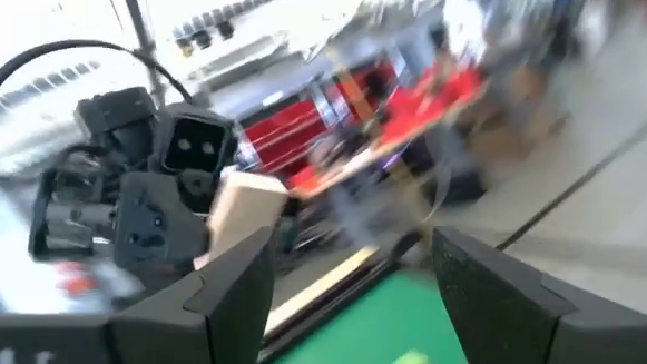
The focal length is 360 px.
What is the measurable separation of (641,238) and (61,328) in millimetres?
2233

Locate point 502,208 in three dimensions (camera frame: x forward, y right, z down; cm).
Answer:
(260.4, 129.1, 19.2)

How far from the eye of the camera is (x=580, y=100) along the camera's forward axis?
341.4 centimetres

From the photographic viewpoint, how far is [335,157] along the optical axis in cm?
272.5

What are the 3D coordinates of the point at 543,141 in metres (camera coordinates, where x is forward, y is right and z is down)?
(3.380, 2.067, -0.377)

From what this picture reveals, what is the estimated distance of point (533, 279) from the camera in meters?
0.07

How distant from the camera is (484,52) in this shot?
330.4 cm

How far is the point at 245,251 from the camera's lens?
85mm

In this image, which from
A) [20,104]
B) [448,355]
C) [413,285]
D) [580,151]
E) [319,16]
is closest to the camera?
[448,355]

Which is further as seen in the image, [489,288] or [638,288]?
[638,288]

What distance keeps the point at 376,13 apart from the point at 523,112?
5.917 feet

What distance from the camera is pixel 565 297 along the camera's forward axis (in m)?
0.06

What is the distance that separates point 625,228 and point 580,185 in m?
0.65

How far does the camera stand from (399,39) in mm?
3789

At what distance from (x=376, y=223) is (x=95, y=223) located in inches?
129.88

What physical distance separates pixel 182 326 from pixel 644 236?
222.8 cm

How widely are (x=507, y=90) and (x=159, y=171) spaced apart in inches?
142.58

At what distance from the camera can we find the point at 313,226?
3781 millimetres

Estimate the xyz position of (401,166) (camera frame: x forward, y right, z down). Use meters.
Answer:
(3.560, 0.765, -0.154)

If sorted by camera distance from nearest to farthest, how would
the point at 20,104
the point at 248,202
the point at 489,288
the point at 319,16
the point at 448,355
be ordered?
1. the point at 489,288
2. the point at 248,202
3. the point at 448,355
4. the point at 20,104
5. the point at 319,16

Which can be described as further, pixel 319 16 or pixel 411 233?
pixel 319 16

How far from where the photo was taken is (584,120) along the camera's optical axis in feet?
11.06

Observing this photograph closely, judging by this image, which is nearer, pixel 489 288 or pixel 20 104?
pixel 489 288
